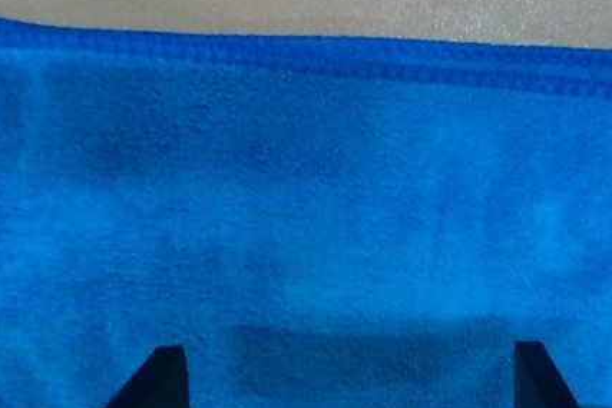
Operator: To line the hand up with the towel at pixel <384, 195>, how far left or right, and how far up or down?
Robot: 1.0 centimeters right / 4.9 centimeters up
